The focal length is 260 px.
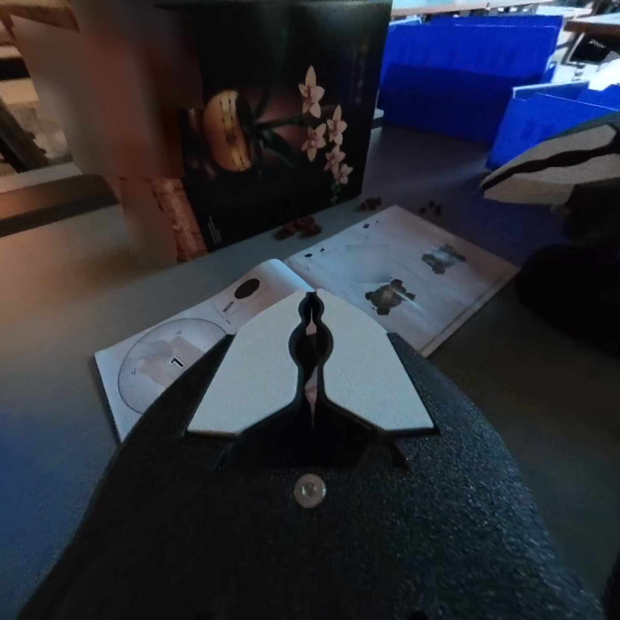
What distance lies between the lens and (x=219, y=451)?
62mm

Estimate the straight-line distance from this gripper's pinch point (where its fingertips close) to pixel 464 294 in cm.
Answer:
20.0

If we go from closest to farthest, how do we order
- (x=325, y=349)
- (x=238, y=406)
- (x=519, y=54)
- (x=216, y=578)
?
(x=216, y=578)
(x=238, y=406)
(x=325, y=349)
(x=519, y=54)

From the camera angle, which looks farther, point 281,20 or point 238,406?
point 281,20

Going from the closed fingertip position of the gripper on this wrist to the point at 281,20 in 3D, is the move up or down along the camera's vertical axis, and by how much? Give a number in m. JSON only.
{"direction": "up", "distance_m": 0.220}

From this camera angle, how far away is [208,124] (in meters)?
0.223

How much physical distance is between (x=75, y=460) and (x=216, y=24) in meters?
0.317

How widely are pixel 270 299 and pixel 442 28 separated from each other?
0.571m

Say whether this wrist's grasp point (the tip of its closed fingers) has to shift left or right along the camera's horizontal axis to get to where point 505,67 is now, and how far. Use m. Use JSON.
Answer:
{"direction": "right", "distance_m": 0.325}

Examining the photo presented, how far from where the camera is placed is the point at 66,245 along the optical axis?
31.3cm

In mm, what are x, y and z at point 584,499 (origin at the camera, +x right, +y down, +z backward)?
(170, 117, -161)

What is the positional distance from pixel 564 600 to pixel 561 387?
0.231m

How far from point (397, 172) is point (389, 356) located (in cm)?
45.1

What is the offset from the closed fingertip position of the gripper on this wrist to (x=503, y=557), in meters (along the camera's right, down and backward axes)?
(0.031, 0.048, 0.103)

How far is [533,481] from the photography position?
6.55 inches

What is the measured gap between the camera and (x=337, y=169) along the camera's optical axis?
0.333m

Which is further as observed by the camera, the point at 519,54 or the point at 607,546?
the point at 519,54

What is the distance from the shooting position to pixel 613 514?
6.17 inches

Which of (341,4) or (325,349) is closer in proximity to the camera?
(325,349)

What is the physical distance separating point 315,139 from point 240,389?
30.1 centimetres

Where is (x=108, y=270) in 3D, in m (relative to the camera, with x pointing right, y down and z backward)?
(-0.223, -0.044, -0.287)

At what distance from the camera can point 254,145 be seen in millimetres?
255

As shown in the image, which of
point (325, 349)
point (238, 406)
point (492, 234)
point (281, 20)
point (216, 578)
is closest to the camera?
point (216, 578)

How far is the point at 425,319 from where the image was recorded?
9.69 inches

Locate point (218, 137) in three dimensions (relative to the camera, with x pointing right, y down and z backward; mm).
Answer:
(-82, -155, -233)

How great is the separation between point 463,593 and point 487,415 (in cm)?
19.2

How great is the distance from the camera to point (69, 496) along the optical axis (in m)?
0.160
